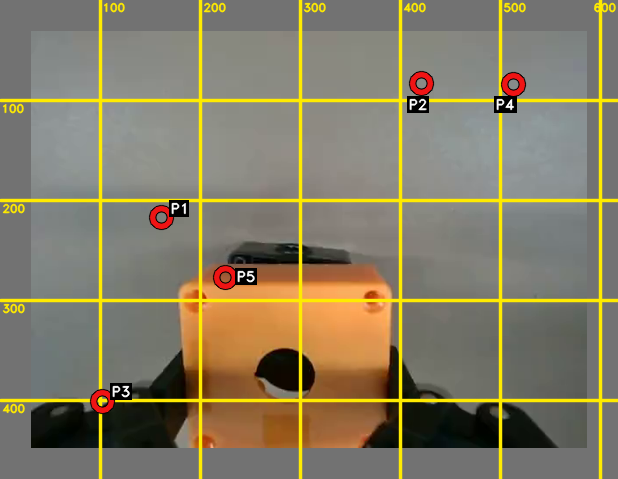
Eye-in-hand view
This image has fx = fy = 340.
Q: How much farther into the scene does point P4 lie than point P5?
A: 66 mm
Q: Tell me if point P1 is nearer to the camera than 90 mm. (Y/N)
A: N
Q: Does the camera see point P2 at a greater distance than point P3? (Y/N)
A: N
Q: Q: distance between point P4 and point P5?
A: 196 mm
